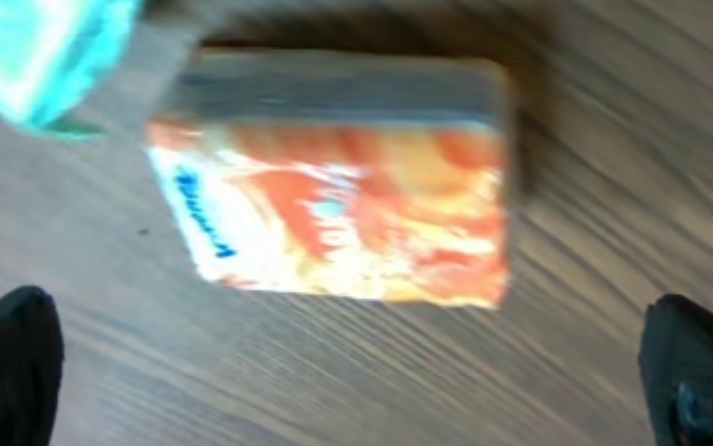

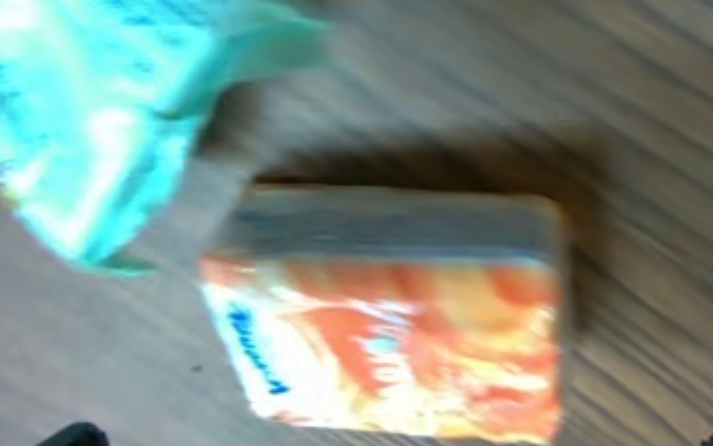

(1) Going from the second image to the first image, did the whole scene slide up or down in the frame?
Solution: Up.
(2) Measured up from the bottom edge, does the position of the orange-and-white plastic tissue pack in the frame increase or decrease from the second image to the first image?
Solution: Increase.
